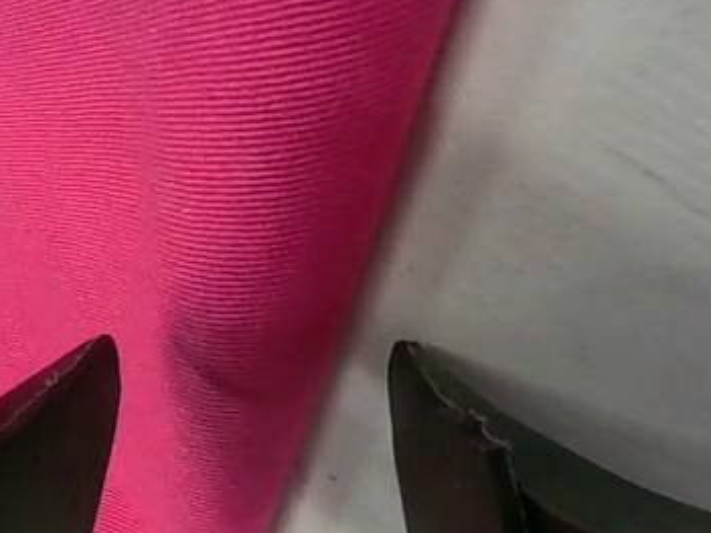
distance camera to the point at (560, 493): 3 inches
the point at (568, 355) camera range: 5 inches
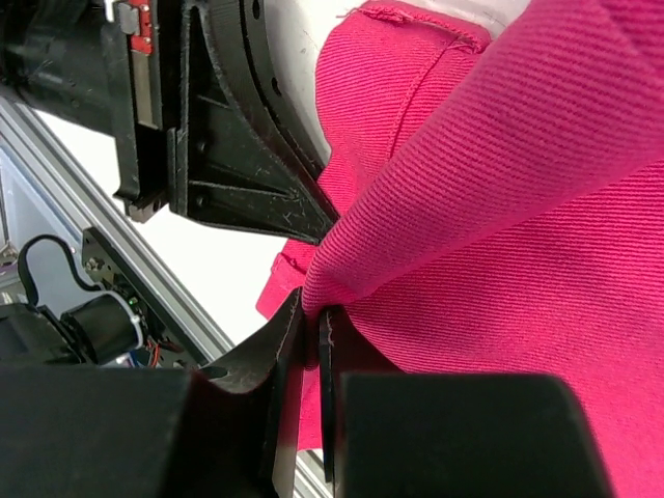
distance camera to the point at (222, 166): 8 inches
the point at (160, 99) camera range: 6 inches
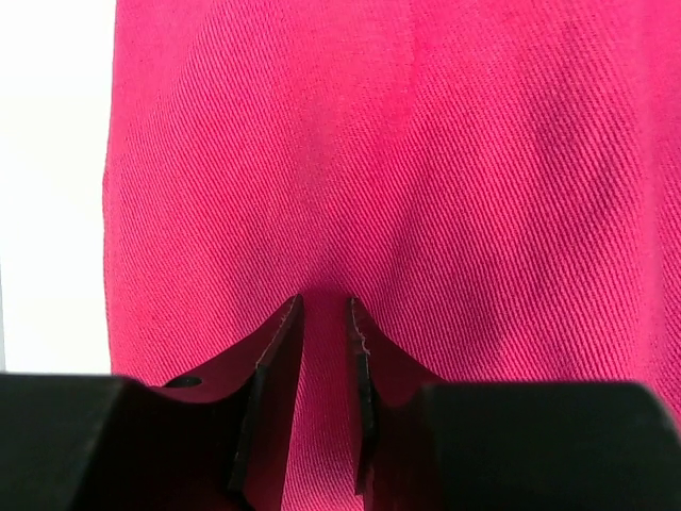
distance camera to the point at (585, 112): 5 inches
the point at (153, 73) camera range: 6 inches
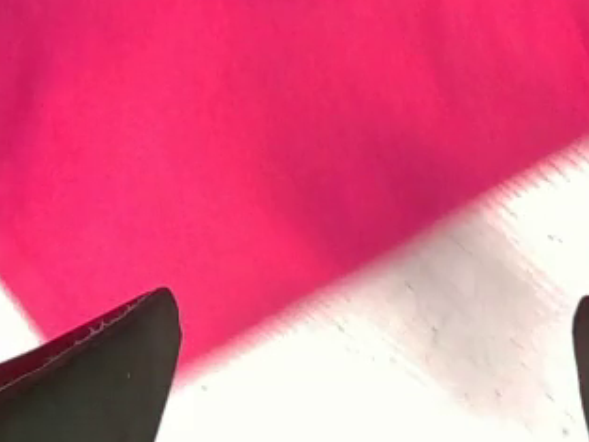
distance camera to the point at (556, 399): 11 inches
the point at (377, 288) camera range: 12 inches
